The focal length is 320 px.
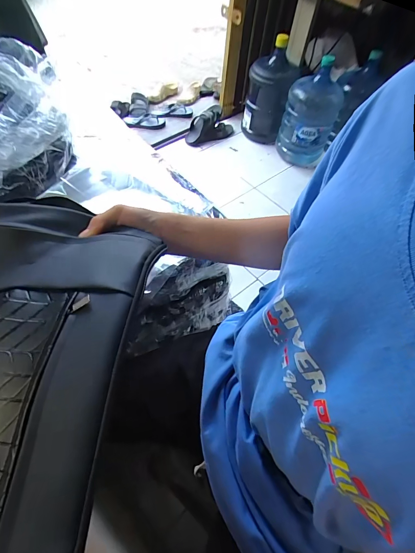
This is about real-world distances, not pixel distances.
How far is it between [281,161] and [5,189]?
1451mm

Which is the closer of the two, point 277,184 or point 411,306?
point 411,306

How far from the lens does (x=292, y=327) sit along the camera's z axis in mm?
256

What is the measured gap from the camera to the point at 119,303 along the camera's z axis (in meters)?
0.283

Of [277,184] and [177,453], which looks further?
[277,184]

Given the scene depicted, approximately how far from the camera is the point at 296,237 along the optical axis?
259 millimetres

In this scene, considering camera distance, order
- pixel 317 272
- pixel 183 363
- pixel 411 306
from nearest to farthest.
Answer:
pixel 411 306
pixel 317 272
pixel 183 363

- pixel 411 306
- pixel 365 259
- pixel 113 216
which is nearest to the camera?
pixel 411 306

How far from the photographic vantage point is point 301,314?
0.790ft

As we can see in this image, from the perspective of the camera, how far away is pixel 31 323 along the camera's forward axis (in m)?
0.288

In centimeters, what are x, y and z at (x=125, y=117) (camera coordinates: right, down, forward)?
(-48.2, -93.3, 186.3)

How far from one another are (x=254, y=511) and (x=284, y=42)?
1.824m

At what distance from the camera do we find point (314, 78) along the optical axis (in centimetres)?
143.0

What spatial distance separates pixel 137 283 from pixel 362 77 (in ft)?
5.654

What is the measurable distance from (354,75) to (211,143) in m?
0.759

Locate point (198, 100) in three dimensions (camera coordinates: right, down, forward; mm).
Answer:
(-56, -1102, 1989)

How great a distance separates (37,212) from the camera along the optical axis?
0.388 metres

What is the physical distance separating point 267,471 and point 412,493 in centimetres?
21.7

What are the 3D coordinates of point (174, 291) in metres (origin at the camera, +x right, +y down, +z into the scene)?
(-0.066, 0.029, 0.622)

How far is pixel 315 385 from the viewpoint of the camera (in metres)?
0.239

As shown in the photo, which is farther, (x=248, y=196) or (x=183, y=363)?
(x=248, y=196)

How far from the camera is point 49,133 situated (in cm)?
62.9

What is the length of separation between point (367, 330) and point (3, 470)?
0.266 metres
